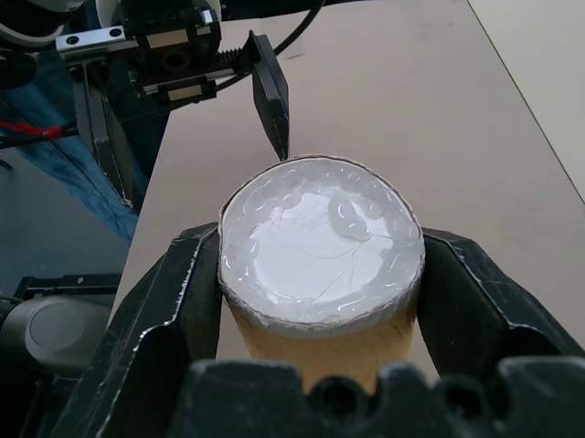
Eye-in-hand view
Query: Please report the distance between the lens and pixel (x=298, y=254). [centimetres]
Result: Looks like 9 centimetres.
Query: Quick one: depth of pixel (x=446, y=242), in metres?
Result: 0.08 metres from the camera.
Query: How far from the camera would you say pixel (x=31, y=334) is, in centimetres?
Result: 41 centimetres or so.
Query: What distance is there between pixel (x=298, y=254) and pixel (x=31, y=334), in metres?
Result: Looks like 0.46 metres.
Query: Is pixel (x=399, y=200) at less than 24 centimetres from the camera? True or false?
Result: true
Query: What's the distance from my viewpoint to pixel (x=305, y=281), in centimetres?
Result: I'd say 8 centimetres.
